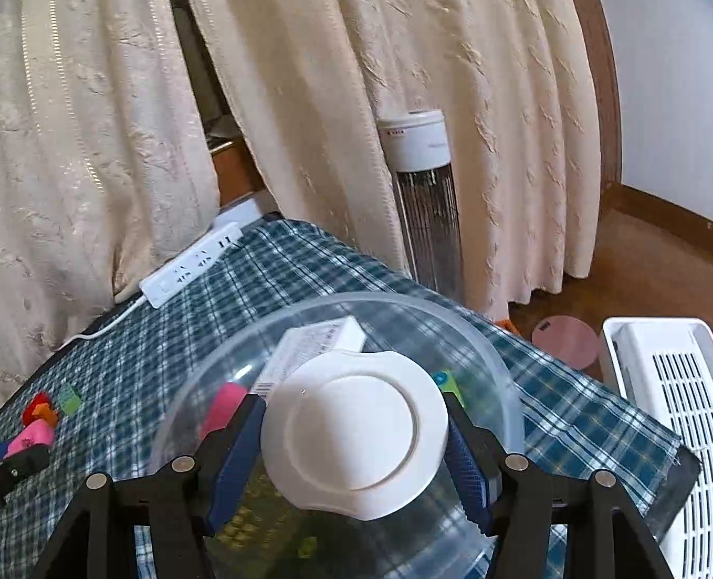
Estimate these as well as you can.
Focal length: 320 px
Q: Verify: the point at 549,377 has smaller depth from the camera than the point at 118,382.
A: yep
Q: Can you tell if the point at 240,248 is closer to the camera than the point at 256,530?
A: nope
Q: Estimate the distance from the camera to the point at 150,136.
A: 32.0 cm
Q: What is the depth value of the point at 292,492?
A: 8.5 cm
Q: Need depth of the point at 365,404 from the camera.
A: 9.8 cm
